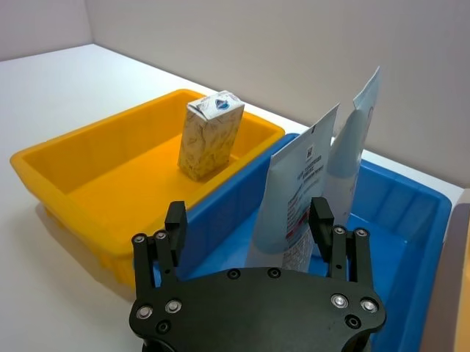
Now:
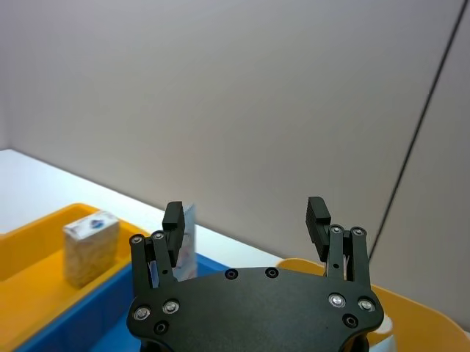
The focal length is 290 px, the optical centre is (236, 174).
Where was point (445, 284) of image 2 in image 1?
out of view
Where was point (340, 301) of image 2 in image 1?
on the gripper
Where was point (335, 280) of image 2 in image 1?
on the gripper
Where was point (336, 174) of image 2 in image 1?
out of view
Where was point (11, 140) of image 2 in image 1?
[94, 35]
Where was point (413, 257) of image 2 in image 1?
out of view
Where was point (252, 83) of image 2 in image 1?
out of view
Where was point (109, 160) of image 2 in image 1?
[204, 49]
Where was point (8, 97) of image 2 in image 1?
out of view
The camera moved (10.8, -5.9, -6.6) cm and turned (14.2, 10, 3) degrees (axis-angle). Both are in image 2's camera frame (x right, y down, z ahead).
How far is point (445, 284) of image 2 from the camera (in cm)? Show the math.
Match in image 1: out of view, so can't triangulate
Depth ≈ 40.2 cm
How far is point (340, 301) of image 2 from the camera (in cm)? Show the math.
Match in image 1: it moves with the camera, so can't triangulate
Depth ≈ 10.5 cm
